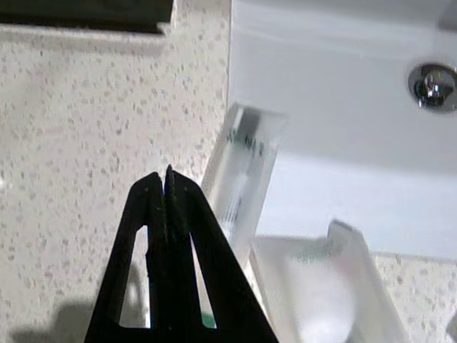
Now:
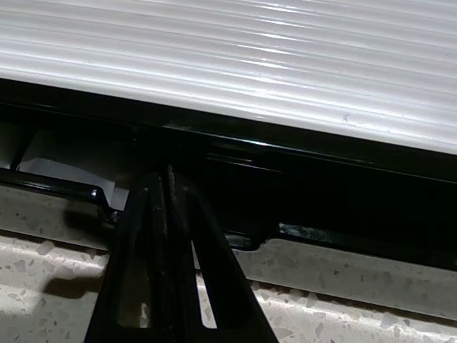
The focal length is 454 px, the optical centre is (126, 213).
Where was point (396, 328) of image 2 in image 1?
[128, 38]
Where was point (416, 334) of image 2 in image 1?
[137, 40]
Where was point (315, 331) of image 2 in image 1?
[87, 44]
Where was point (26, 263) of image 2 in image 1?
out of view
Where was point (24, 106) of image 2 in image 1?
out of view
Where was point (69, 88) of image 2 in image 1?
out of view
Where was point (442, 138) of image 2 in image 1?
out of view
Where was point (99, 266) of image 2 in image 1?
out of view
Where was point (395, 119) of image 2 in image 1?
out of view
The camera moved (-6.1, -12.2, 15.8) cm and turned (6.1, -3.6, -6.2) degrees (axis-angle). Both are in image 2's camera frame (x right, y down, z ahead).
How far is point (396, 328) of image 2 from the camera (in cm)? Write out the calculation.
Match in image 1: (128, 38)
Lens distortion: small
Corrected for the turn = (128, 38) rotated by (-6.1, 3.6, 6.2) degrees = (172, 94)
Disparity in y = 94 - 328 = -234 px
Pixels from centre = 94 - 213 = -119 px
Depth = (focal length · move down - pixels from centre · move ahead) / disparity = (454 · (-12.2) - (-119) · 15.8) / (-234) = (-5538.8 - (-1880.2)) / (-234) = -3658.6 / (-234) = 15.6 cm
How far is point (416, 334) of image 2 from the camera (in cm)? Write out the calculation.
Match in image 1: (137, 40)
Lens distortion: small
Corrected for the turn = (137, 40) rotated by (-6.1, 3.6, 6.2) degrees = (180, 96)
Disparity in y = 96 - 334 = -238 px
Pixels from centre = 96 - 213 = -117 px
Depth = (focal length · move down - pixels from centre · move ahead) / disparity = (454 · (-12.2) - (-117) · 15.8) / (-238) = (-5538.8 - (-1848.6)) / (-238) = -3690.2 / (-238) = 15.5 cm
